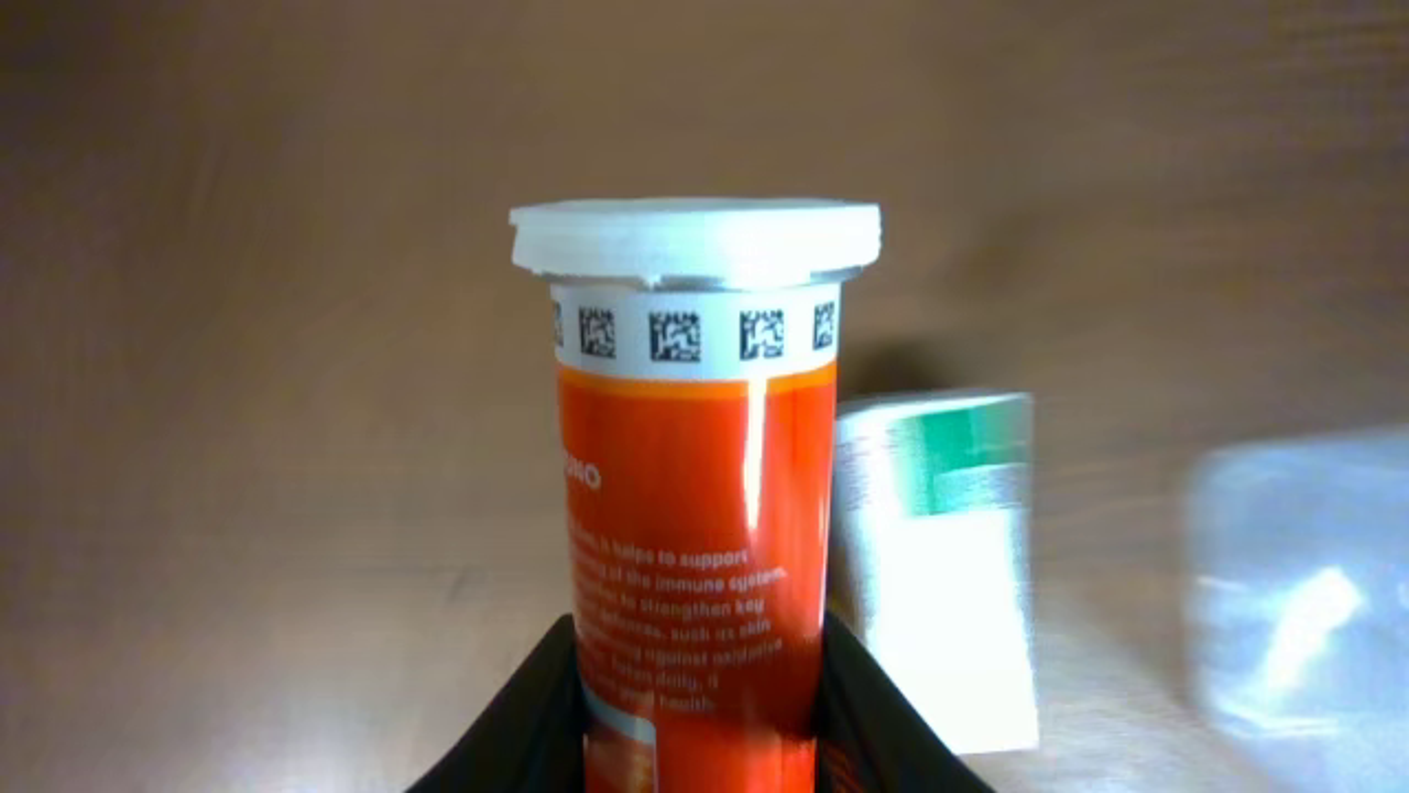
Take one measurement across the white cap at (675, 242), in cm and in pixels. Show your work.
True size ≈ 3.4 cm
Endpoints: (516, 242), (879, 242)
Size in pixels = 879 - 516 = 363 px
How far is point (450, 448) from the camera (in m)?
0.254
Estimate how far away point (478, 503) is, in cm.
25.6
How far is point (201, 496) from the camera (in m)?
0.251
